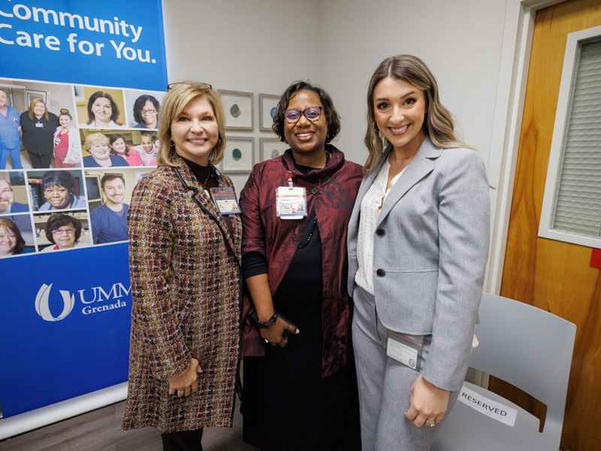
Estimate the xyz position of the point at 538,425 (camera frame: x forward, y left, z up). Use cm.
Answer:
(137, -97, -81)

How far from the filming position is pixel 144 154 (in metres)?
2.20

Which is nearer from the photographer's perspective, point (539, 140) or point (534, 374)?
point (534, 374)

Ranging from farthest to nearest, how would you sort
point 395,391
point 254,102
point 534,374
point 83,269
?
point 254,102
point 83,269
point 534,374
point 395,391

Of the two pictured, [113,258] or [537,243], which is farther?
[113,258]

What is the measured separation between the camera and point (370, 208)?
1164 millimetres

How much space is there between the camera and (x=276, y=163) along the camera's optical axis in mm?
1518

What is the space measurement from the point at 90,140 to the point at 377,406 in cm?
206

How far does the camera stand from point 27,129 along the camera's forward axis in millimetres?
1812

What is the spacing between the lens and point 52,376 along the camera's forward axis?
2.08 metres

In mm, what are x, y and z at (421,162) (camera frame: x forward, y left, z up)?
(1031, -368, 192)

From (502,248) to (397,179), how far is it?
115cm

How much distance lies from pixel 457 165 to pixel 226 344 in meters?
1.08

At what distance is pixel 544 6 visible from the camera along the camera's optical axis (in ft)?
5.24

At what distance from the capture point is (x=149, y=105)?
217cm

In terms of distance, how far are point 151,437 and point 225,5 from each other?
296 cm

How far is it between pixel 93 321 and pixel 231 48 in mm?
2178

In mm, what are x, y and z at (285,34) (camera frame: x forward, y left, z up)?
(2865, 124, 1616)

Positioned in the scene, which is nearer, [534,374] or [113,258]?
[534,374]

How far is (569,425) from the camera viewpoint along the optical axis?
171cm

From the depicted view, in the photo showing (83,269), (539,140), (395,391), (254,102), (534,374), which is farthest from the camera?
(254,102)

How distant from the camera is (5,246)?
1.85 m

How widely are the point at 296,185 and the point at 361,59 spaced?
1703mm
